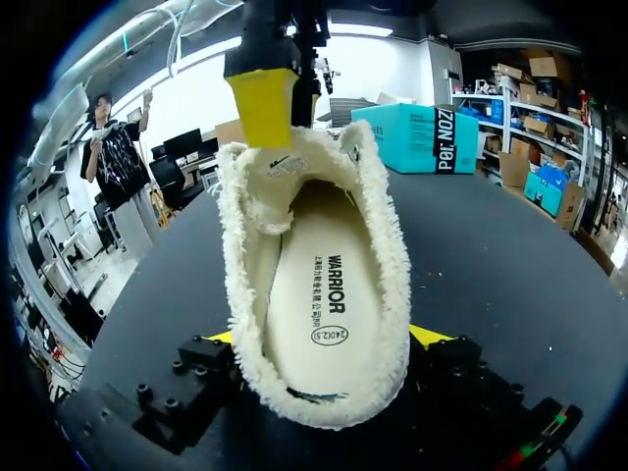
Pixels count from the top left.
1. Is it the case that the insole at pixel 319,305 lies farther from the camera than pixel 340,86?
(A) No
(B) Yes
(A)
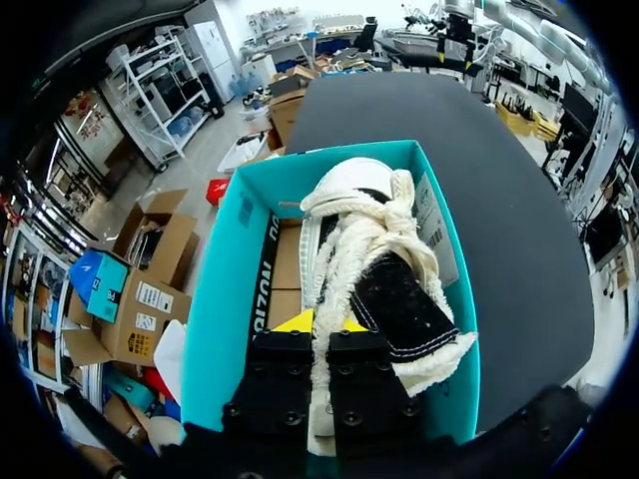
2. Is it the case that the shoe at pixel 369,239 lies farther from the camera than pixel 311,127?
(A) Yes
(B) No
(B)
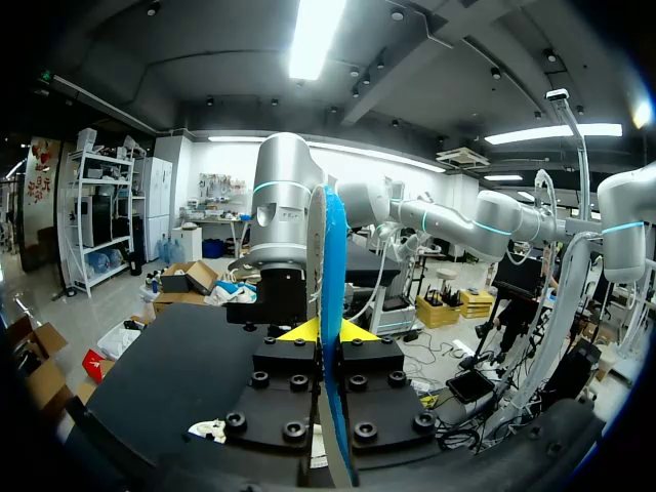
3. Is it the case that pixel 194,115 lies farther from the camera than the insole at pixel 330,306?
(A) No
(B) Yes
(B)
